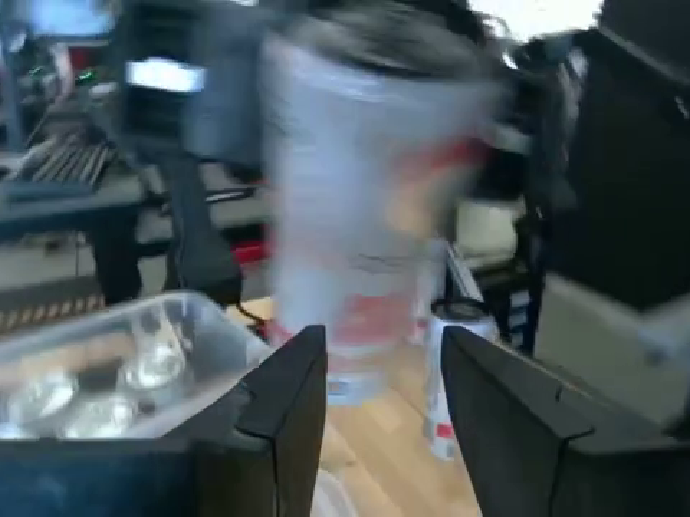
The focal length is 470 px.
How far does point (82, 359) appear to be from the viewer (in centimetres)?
41.1

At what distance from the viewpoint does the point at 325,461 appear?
0.45m

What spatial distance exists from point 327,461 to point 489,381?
0.41 m

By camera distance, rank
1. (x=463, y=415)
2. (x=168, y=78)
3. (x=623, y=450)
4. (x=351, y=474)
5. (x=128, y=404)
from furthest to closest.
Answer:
1. (x=351, y=474)
2. (x=128, y=404)
3. (x=168, y=78)
4. (x=463, y=415)
5. (x=623, y=450)

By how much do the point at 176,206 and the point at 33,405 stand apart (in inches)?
9.46

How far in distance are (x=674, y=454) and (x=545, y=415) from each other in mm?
24

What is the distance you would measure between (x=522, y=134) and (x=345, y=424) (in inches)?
14.59

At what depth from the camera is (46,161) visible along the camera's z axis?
0.94 m

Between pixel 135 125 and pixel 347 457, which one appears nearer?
pixel 135 125

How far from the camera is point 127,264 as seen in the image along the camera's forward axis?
2.813 ft

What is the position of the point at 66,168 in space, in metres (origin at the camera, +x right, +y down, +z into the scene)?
(-0.555, -0.179, 0.922)

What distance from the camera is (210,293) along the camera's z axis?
20.85 inches

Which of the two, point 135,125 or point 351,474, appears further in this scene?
point 351,474

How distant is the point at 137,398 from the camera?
375 millimetres

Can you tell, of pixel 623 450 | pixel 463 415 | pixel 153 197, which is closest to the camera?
pixel 623 450

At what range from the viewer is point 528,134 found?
0.21 meters

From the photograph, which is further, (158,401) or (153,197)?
(153,197)

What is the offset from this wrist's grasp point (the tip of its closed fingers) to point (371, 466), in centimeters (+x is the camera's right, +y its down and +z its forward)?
(1.5, 17.7, 32.9)

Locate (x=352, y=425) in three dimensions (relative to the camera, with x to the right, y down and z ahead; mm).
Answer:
(8, 177, 488)

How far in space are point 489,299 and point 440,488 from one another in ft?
1.48

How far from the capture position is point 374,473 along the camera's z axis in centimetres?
43.0

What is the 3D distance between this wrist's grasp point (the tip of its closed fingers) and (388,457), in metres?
0.38

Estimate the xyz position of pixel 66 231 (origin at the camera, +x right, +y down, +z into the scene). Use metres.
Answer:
(-0.488, -0.046, 0.810)

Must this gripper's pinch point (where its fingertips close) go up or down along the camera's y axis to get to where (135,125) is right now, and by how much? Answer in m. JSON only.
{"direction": "up", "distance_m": 0.075}

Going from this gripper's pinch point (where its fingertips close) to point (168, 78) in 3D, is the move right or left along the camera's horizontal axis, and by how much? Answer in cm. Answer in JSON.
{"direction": "left", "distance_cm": 8.0}

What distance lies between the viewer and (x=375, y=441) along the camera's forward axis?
465 millimetres

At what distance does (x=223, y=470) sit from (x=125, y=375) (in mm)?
409
